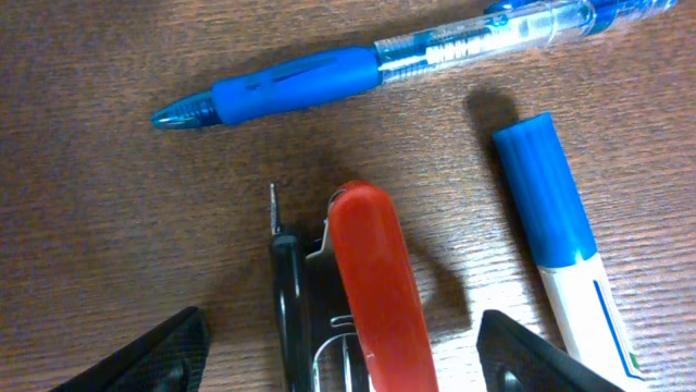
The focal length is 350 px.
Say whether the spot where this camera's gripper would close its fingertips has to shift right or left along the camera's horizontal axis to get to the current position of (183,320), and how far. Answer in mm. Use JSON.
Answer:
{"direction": "left", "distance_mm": 38}

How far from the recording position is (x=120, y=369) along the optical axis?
0.202 feet

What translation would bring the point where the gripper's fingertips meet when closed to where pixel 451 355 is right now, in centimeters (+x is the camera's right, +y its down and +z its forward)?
(3.2, 1.2, 0.9)

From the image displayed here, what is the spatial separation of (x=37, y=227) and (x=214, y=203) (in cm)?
4.8

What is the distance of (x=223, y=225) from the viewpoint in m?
0.097

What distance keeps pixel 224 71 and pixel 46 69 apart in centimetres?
4.6

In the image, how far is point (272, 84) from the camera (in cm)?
8.4

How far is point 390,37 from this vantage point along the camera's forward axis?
9.6cm

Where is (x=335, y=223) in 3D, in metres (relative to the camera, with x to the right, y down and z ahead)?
(-0.002, 0.006, 0.079)

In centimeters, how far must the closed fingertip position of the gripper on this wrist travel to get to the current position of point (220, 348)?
3.7

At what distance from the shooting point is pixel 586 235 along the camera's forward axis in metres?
0.089

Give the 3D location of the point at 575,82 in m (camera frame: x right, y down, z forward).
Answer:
(0.066, -0.032, 0.100)

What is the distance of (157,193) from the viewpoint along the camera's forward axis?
0.314ft

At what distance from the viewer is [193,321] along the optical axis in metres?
0.086

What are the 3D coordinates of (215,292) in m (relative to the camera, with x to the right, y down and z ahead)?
(-0.036, 0.027, 0.099)

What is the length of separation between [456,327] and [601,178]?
0.200 ft

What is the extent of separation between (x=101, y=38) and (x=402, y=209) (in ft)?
0.304

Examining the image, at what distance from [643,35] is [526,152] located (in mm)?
54

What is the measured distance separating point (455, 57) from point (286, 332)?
0.259 ft

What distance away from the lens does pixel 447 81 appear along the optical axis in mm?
98

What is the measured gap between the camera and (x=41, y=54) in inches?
3.60
